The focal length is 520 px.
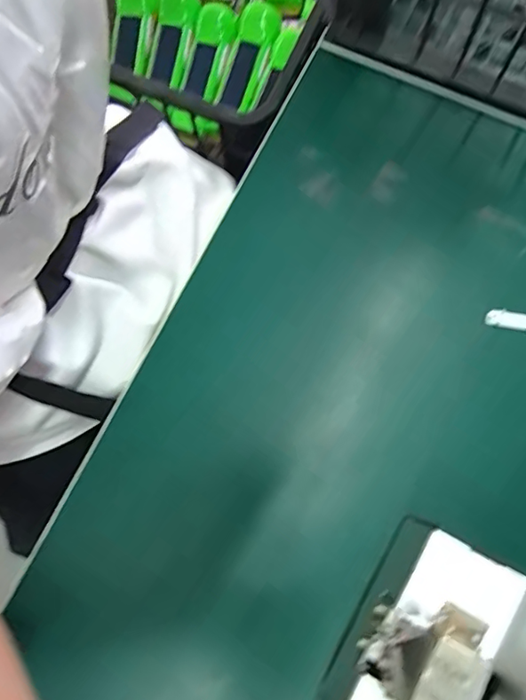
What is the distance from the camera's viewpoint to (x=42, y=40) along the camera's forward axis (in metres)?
0.250

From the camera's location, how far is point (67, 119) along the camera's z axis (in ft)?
1.090

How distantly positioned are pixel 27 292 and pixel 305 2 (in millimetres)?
548

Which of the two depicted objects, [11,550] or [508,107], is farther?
[11,550]

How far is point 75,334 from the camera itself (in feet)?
1.317

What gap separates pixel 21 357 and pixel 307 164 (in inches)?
10.16

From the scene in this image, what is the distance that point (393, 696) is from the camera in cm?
24.7

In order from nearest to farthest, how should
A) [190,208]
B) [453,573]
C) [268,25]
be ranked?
[453,573] < [190,208] < [268,25]

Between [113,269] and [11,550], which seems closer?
[113,269]

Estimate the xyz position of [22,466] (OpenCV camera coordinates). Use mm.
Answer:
(-218, 106, 466)

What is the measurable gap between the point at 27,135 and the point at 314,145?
0.220 m

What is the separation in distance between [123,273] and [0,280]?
0.352 ft

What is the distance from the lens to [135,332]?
1.392 feet

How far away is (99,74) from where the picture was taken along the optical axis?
0.323m

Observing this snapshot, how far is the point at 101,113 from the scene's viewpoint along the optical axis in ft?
1.115

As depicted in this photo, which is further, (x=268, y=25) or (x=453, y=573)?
(x=268, y=25)

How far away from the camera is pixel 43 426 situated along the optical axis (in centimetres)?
43.2

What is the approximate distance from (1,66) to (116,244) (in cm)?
20.3

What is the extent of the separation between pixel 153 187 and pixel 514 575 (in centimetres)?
39.7

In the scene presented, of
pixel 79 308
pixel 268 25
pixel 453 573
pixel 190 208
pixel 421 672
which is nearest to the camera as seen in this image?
pixel 421 672

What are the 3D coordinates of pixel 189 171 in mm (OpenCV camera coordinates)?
(-68, -165, 489)

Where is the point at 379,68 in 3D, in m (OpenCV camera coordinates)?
(0.095, -0.228, 0.433)

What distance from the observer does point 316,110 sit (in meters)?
0.433
